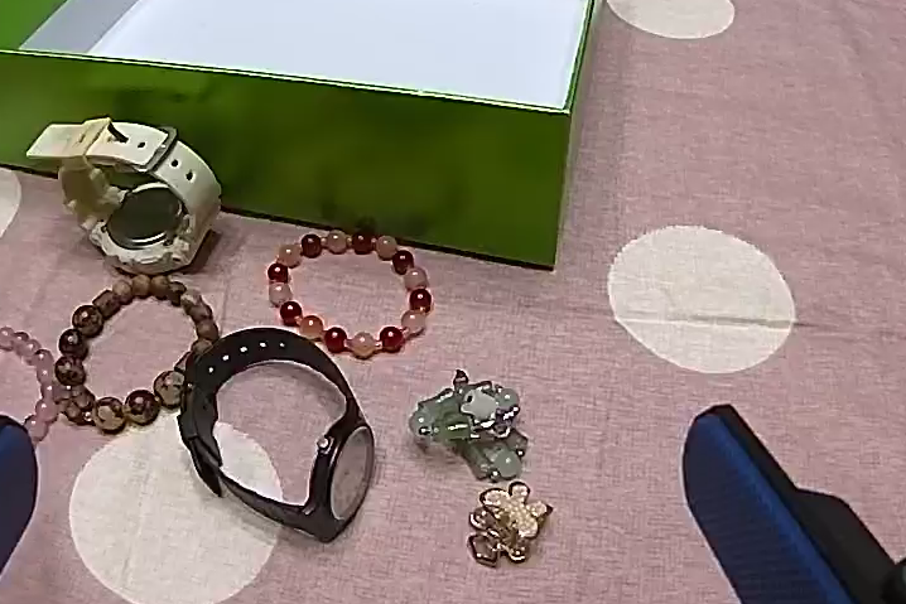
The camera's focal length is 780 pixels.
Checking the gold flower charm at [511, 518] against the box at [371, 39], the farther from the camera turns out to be the box.
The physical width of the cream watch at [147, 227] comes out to 68mm.
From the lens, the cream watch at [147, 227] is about 297mm away.
